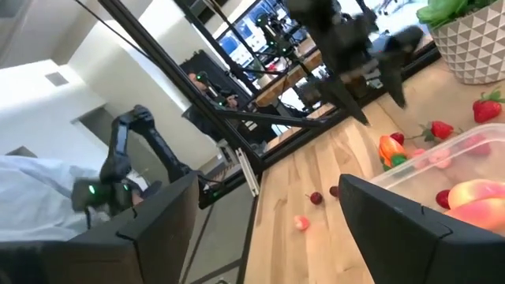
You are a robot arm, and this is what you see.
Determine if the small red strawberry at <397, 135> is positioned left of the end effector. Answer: No
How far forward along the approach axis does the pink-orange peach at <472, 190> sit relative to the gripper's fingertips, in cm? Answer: About 13.6 centimetres along the axis.
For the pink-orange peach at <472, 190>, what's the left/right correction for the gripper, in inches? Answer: My estimate is 8.7 inches right.
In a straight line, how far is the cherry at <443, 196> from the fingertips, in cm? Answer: 31.8 centimetres away.
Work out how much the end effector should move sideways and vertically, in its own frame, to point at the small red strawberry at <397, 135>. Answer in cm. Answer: It's 25.7 centimetres right and 9.5 centimetres down in the gripper's frame.
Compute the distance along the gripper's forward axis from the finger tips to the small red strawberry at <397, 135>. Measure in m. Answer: 0.347 metres or so.
